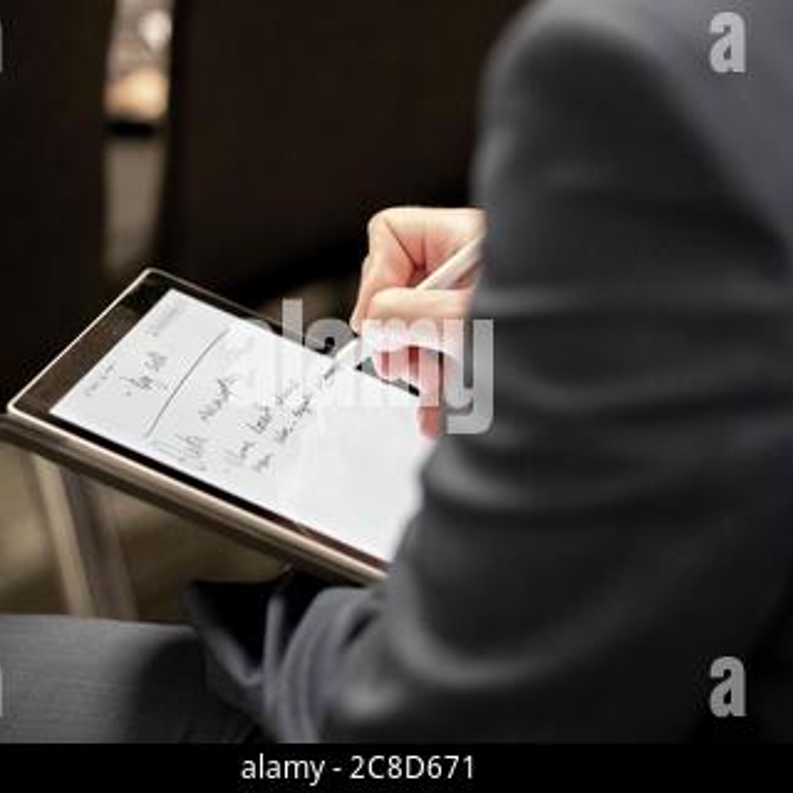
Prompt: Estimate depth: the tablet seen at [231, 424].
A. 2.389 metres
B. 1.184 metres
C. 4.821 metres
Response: B.

